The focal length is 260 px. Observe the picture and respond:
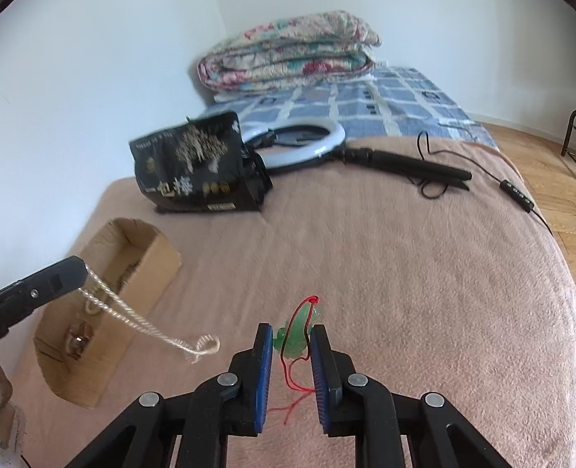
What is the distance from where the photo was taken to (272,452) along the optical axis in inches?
6.02

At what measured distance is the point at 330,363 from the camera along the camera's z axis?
8.4 cm

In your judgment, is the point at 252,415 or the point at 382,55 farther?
the point at 382,55

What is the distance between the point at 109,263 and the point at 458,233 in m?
0.531

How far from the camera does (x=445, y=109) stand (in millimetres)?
591

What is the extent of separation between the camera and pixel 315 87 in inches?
34.99

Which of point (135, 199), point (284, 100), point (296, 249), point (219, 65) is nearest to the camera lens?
point (296, 249)

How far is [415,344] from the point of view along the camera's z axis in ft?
0.634

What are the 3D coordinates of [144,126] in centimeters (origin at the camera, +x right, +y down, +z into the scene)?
(-48.5, -38.2, 72.6)

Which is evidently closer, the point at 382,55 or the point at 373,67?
the point at 373,67

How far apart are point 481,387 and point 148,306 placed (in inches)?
14.87

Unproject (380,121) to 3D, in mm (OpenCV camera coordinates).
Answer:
(223, -281, 558)

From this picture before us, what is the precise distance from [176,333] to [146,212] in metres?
0.305

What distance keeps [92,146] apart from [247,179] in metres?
0.562

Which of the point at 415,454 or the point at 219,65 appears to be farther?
the point at 219,65

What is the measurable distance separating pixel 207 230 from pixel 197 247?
3.4 centimetres

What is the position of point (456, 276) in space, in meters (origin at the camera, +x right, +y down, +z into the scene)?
(0.180, 0.040, 0.230)

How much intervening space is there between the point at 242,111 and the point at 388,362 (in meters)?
0.875

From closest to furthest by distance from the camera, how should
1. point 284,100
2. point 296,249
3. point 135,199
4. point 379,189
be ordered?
point 296,249 → point 379,189 → point 135,199 → point 284,100

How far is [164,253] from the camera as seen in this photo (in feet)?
0.970

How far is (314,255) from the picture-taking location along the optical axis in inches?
11.50

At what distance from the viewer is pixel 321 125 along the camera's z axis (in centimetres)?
53.2

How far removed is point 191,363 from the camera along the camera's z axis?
22.6 centimetres
